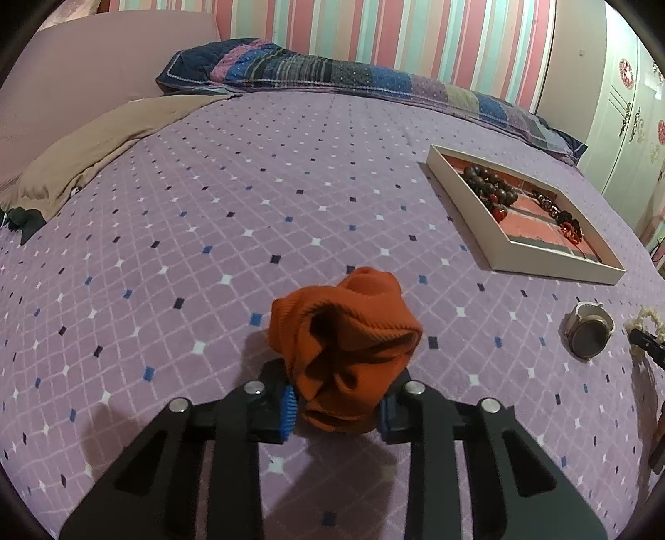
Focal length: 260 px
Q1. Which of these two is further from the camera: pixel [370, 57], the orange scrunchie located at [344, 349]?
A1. pixel [370, 57]

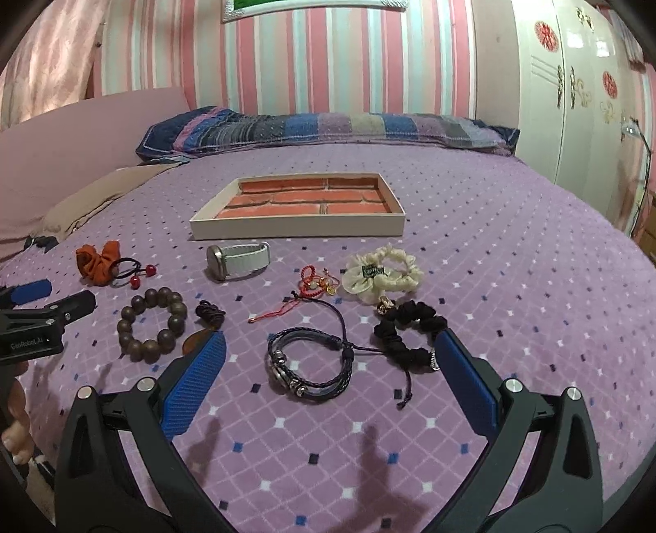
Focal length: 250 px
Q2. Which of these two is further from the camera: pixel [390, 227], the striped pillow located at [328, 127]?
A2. striped pillow located at [328, 127]

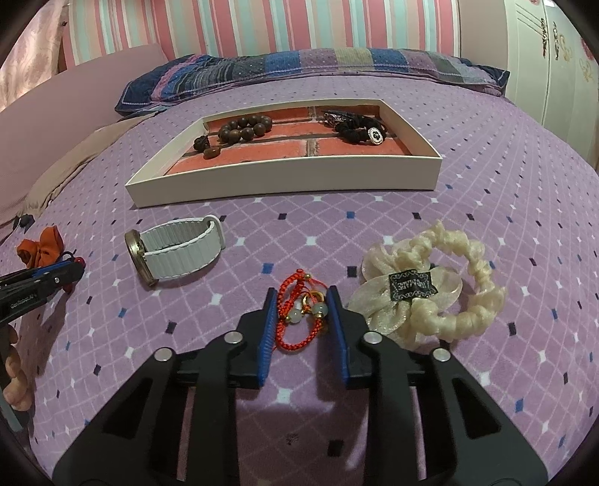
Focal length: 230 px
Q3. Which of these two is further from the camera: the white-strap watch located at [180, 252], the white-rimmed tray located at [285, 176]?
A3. white-rimmed tray

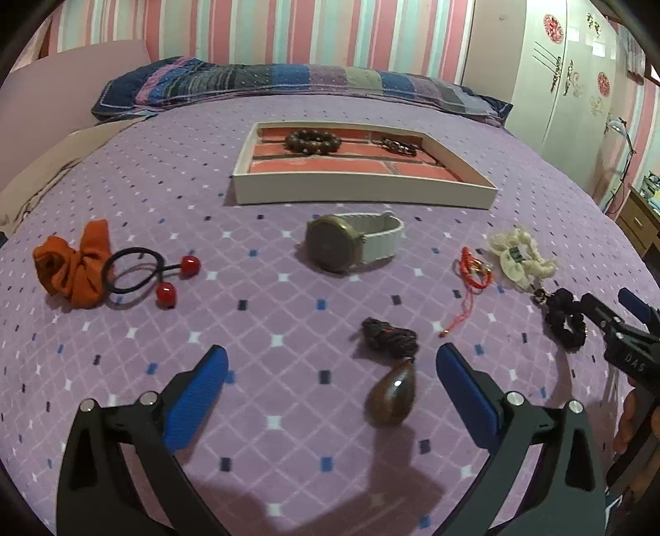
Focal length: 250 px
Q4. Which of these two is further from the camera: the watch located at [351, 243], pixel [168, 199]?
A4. pixel [168, 199]

